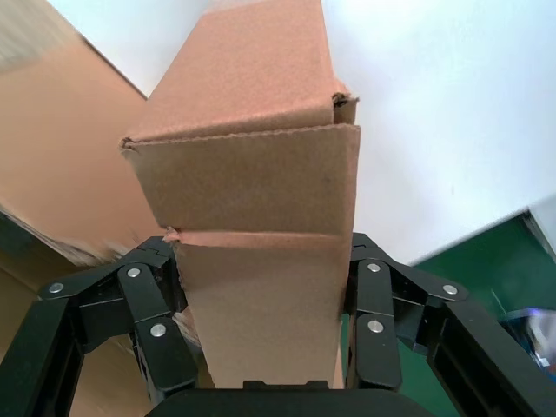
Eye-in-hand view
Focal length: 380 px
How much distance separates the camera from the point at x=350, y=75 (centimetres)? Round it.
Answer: Close to 36cm.
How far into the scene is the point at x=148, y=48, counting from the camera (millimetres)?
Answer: The depth is 340mm.
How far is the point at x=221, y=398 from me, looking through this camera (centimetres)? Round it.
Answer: Somewhere near 7cm.
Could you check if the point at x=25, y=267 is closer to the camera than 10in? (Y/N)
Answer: N
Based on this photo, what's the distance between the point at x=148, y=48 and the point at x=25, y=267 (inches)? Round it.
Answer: I get 14in.
